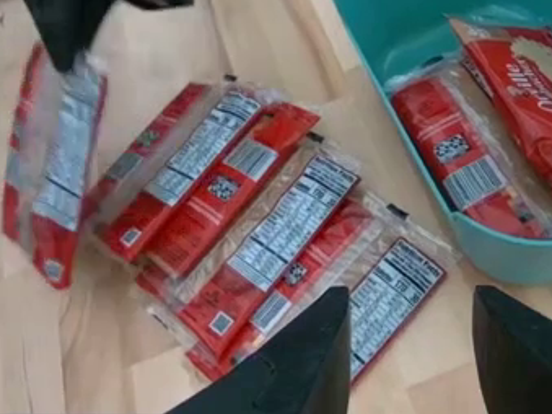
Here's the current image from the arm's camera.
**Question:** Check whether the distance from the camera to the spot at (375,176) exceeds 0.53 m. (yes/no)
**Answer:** No

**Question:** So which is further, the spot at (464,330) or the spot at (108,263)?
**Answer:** The spot at (108,263)

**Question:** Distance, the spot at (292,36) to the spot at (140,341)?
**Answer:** 0.298 m

